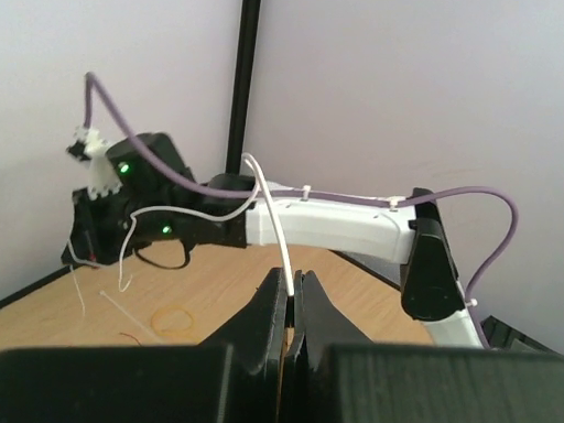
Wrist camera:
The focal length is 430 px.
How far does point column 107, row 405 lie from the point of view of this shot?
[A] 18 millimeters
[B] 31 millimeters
B
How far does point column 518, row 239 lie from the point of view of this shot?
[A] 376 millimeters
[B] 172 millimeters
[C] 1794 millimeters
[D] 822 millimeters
D
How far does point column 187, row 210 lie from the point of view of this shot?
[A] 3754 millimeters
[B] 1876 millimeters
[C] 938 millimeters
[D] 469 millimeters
D
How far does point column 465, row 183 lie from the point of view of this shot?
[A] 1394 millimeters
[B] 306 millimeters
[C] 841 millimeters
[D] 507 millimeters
C
